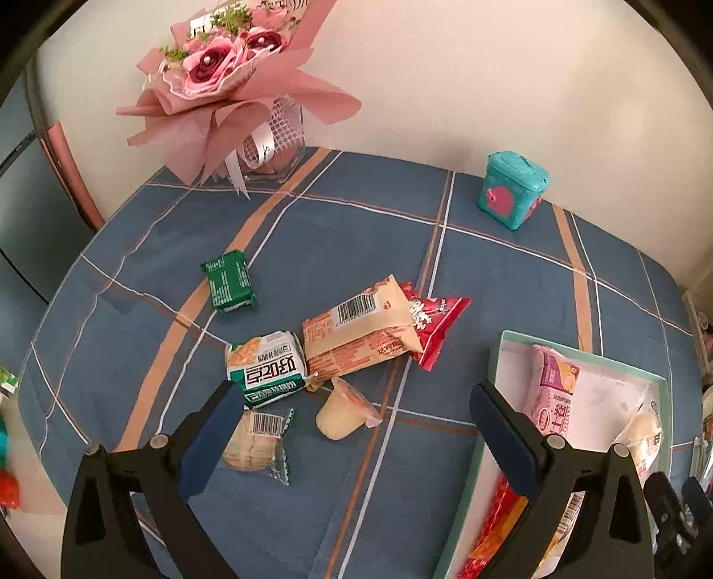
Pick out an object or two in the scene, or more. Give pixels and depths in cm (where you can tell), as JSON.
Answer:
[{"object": "red bag", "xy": [430, 325], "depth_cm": 20.7}, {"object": "teal tin", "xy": [513, 189], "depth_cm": 28.1}, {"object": "jelly cup", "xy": [343, 410], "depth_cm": 17.9}, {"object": "green-and-white pack", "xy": [266, 368], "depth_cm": 20.0}, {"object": "long orange bag", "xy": [359, 334], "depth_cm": 19.2}, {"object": "glass vase", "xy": [291, 152]}]

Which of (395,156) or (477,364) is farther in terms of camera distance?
(395,156)

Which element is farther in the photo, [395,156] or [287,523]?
[395,156]

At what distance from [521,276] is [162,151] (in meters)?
0.444

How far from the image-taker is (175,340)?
240mm

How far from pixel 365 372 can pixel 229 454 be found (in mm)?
132

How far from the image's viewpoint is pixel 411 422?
0.203m

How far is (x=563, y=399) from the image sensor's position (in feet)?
0.539

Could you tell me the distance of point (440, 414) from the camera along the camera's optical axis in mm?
205

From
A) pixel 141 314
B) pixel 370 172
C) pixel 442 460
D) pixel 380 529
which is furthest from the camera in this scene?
pixel 370 172

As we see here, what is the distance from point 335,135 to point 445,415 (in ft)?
1.509

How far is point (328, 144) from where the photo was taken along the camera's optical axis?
1.435 feet

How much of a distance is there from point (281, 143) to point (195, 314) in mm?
221

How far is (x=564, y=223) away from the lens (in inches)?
13.32

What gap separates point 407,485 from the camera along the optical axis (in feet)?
0.574

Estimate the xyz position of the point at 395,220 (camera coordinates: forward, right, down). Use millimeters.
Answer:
(322, 49, -105)

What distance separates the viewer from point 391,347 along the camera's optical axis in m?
0.188

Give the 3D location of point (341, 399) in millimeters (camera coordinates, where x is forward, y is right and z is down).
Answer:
(182, -10, 65)
